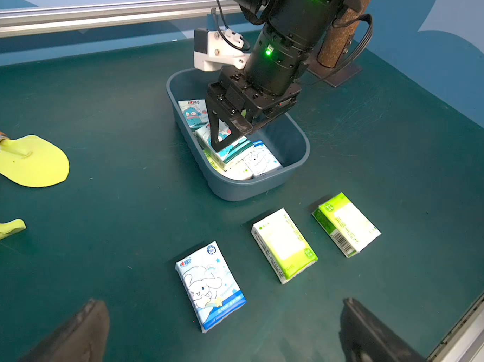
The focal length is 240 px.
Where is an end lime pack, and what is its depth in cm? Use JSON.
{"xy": [349, 228], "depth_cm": 31.2}
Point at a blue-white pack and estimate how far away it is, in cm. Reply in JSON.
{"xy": [213, 289], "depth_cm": 24.9}
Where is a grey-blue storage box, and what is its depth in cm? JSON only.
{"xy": [283, 137], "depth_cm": 38.9}
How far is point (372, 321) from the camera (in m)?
0.076
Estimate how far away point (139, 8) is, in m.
0.477
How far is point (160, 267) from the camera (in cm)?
28.0
